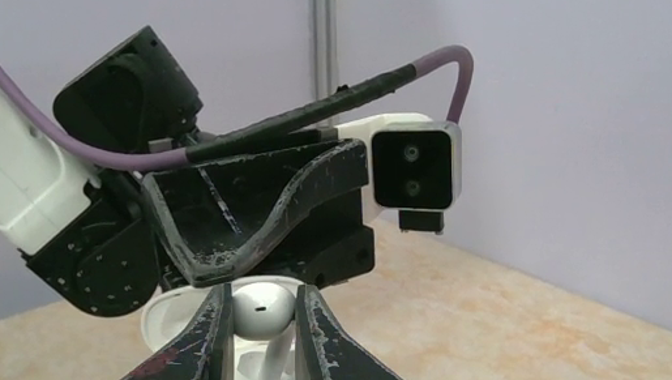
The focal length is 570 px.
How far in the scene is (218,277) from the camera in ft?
0.549

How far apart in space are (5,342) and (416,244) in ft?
1.805

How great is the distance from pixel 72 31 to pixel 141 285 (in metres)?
0.493

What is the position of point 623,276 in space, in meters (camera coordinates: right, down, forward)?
(0.319, 0.097, 0.654)

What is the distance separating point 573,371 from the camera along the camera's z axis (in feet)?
1.817

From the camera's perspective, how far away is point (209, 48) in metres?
0.807

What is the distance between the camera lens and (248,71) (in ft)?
2.808

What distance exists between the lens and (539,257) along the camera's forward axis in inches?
28.77

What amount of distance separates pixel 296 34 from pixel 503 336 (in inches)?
21.56

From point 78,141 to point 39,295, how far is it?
530 millimetres

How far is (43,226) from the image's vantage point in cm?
28.7

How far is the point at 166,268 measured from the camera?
0.791ft

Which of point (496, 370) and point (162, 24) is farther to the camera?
point (162, 24)

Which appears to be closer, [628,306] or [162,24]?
[628,306]

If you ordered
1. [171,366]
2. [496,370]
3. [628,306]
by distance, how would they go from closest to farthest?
[171,366]
[496,370]
[628,306]

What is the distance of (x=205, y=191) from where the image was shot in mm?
225

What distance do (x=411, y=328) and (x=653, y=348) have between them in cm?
24.1

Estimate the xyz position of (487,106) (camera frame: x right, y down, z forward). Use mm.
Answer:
(190, -105, 743)

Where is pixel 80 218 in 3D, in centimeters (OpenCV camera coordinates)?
(-13.8, 1.5, 29.3)

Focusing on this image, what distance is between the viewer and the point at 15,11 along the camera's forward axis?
632 millimetres

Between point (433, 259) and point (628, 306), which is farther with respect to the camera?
point (433, 259)

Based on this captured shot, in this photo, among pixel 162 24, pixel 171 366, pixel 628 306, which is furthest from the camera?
pixel 162 24

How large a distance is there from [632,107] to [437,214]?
41.5cm
